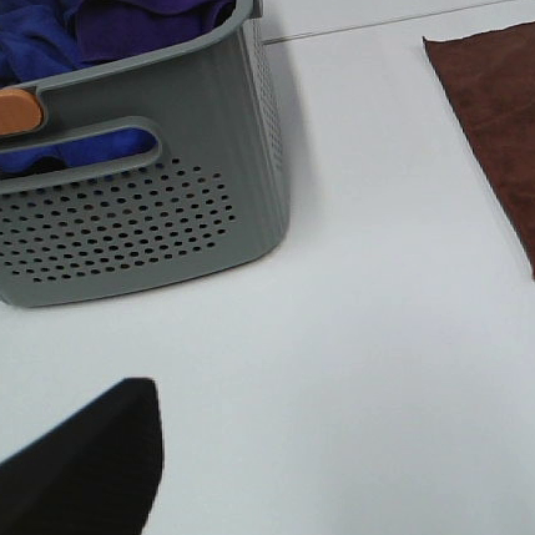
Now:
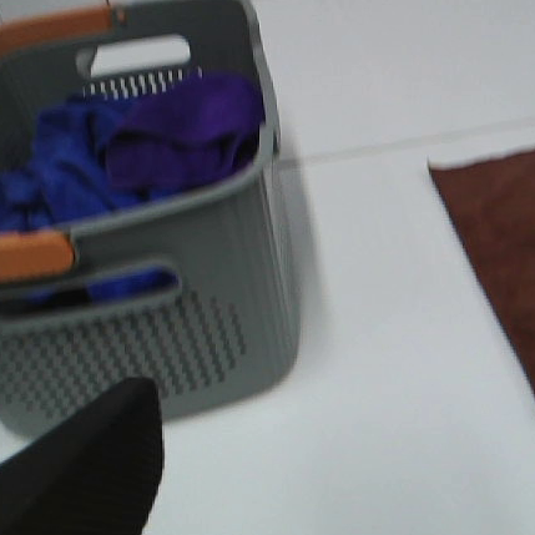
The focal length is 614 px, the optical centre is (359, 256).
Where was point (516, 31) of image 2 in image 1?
out of view
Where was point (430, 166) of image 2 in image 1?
[426, 40]
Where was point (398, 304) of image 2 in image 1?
[392, 181]
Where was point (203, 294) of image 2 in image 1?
[185, 158]
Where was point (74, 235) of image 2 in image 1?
[40, 87]
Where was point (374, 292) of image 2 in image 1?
[367, 169]
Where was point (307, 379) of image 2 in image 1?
[299, 255]
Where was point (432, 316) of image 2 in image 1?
[426, 191]
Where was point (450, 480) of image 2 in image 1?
[444, 344]
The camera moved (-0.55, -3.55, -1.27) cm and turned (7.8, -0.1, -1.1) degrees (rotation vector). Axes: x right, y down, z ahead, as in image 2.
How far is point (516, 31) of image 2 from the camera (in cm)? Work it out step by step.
Same point in image 1: out of view, so can't triangulate
Estimated depth ≈ 100.5 cm
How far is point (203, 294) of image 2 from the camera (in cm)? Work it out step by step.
Same point in image 1: (185, 158)
Lens distortion: small
With the camera's turn undone = (185, 158) rotated by (-7.8, 0.1, 1.1) degrees = (189, 239)
Disparity in y = 239 - 294 = -55 px
Pixels from centre = 239 - 256 = -17 px
Depth = (focal length · move down - pixels from centre · move ahead) / disparity = (614 · (-3.55) - (-17) · (-1.27)) / (-55) = (-2179.7 - 21.59) / (-55) = -2201.29 / (-55) = 40.0 cm
